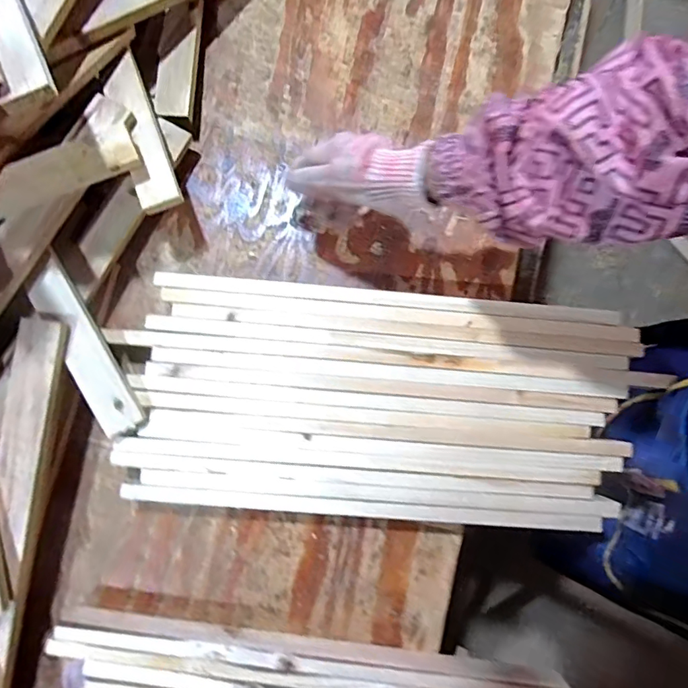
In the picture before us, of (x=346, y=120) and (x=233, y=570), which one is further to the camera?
(x=346, y=120)

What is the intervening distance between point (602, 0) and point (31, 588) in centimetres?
176.2

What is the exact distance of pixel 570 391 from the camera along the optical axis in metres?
0.497

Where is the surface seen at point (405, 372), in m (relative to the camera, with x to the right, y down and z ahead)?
(0.064, 0.030, 0.504)

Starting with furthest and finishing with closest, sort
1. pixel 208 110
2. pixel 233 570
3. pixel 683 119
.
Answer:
1. pixel 208 110
2. pixel 233 570
3. pixel 683 119

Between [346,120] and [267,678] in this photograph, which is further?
[346,120]

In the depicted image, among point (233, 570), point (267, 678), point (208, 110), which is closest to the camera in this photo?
point (267, 678)

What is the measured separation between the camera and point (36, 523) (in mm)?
487

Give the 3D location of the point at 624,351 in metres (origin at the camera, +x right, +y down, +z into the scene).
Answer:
(0.294, 0.008, 0.503)

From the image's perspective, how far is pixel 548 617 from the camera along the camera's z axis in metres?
1.145

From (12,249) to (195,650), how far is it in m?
0.427

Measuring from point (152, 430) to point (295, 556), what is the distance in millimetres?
203

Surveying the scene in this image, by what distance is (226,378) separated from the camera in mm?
505

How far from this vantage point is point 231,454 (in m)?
0.494

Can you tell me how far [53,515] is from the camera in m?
0.517

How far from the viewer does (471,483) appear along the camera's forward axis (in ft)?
1.611

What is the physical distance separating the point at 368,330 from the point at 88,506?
364 mm

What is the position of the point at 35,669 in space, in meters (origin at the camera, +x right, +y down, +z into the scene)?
(-0.323, 0.341, 0.503)

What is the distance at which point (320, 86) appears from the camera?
1.915 feet

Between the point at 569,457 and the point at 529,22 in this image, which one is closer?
the point at 569,457

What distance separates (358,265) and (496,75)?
0.285m

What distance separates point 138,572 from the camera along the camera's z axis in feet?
1.706

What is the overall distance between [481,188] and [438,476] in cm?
28.2
